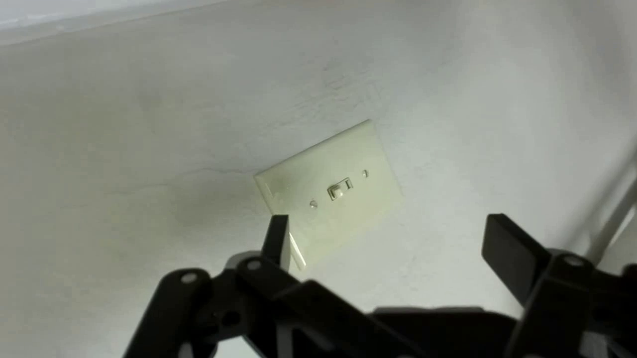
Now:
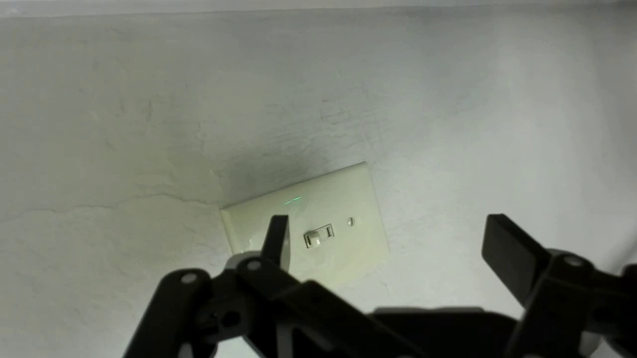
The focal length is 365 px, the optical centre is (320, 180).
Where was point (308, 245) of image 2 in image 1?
[332, 198]
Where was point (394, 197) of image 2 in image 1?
[399, 147]
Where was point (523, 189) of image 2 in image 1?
[513, 126]
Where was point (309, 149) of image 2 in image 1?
[320, 115]
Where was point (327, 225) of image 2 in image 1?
[346, 179]
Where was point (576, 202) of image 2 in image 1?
[563, 132]
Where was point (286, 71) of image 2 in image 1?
[288, 47]
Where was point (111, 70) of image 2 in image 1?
[143, 67]
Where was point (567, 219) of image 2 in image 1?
[557, 149]
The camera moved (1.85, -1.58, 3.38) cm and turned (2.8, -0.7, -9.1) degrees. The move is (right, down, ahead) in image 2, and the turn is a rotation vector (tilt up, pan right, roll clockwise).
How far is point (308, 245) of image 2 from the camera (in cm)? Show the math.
Match in image 1: (332, 198)
Lens distortion: small
Without the rotation = (332, 198) rotated by (-2.8, 0.7, 9.1) degrees = (332, 218)
Shift in y = 218 - 245 = -27 px
Pixels from centre = 218 - 180 = 38 px
Depth = (focal length × move down - pixels from centre × move ahead) / shift = (365 × (-1.58) - 38 × 3.38) / (-27) = (-576.7 - 128.44) / (-27) = -705.14 / (-27) = 26.1 cm
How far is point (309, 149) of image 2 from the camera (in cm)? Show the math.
Match in image 1: (320, 115)
Lens distortion: small
Without the rotation = (320, 115) rotated by (-2.8, 0.7, 9.1) degrees = (333, 134)
Shift in x = 333 - 309 = 24 px
Pixels from centre = 333 - 320 = 13 px
Depth = (focal length × move right - pixels from centre × move ahead) / shift = (365 × 1.85 - 13 × 3.38) / 24 = (675.25 - 43.94) / 24 = 631.31 / 24 = 26.3 cm
